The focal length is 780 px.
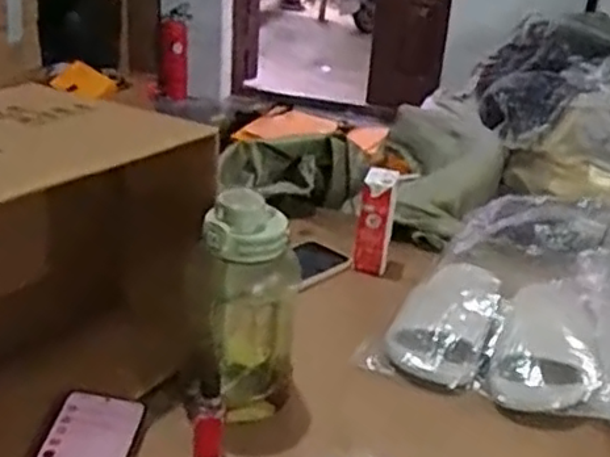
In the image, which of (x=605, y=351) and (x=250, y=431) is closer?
(x=250, y=431)

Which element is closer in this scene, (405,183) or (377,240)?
(377,240)

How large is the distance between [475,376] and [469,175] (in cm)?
48.7

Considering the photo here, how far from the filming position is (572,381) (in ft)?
2.60

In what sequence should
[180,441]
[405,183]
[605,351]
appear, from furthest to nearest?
[405,183] → [605,351] → [180,441]

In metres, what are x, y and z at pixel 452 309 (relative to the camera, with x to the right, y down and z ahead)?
(0.167, 0.091, 0.881)

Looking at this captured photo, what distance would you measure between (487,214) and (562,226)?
0.372ft

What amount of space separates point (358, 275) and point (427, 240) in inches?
6.14

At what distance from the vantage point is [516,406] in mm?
805

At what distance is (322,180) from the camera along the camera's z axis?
1.29 metres

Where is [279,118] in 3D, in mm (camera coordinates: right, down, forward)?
(-86, -367, 2624)

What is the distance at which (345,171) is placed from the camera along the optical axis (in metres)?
1.31

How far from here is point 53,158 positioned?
650mm

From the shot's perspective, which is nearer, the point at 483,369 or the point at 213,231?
the point at 213,231

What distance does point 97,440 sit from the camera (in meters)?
0.69

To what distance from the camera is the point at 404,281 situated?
41.87 inches

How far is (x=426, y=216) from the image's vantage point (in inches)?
46.34

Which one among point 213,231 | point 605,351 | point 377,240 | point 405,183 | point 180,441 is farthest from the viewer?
point 405,183

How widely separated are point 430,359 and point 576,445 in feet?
0.56

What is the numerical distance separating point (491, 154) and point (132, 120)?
724mm

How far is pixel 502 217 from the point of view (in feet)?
3.56

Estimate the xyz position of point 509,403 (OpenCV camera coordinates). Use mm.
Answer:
(211, 182, 807)

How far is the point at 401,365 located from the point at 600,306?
29.9cm
